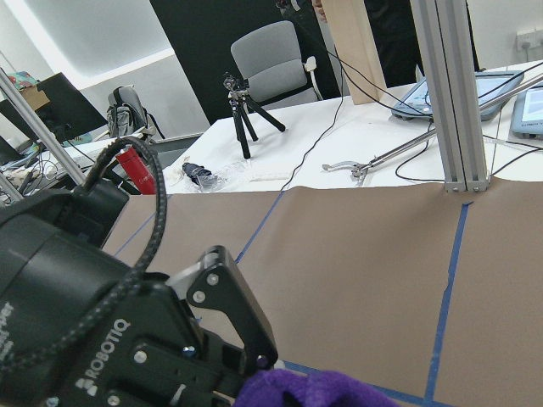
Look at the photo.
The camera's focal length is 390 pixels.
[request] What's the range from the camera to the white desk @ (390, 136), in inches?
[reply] Close to 44.3 in.
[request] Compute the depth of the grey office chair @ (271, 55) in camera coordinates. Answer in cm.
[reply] About 248.0 cm.
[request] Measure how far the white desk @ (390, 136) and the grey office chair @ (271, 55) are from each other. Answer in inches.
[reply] The distance is about 62.2 in.
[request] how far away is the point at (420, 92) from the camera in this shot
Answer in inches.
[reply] Its depth is about 47.9 in.
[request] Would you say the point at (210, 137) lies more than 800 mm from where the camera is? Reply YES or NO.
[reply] YES.
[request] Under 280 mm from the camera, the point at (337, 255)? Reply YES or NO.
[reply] NO.
